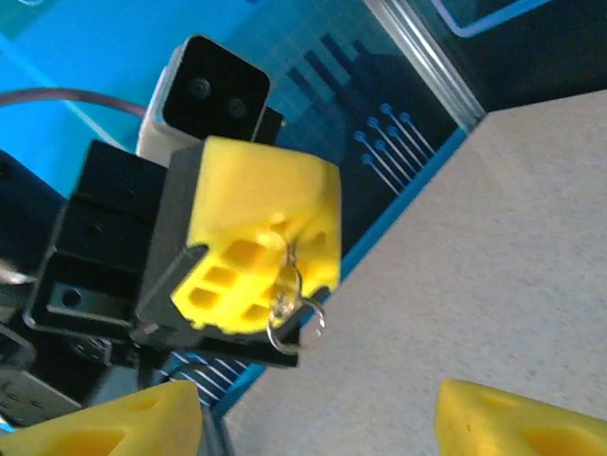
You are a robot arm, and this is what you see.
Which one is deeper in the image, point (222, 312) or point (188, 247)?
Point (222, 312).
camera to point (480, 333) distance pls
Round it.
Around 0.44 metres.
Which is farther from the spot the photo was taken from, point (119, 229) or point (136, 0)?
Point (136, 0).
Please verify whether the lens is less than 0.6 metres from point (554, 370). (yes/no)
Yes.
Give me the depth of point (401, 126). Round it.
Around 0.84 metres.
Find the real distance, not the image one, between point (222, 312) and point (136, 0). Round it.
Around 0.70 metres.
